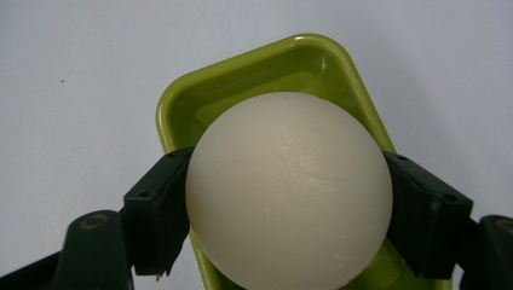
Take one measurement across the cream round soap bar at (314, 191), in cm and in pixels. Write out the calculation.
Real span ≈ 6.1 cm
Opposite edges: (186, 191), (391, 191)
Apparent span = 391 - 186 = 205 px
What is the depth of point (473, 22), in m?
0.156
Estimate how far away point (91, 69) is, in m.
0.165
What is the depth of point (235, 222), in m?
0.072
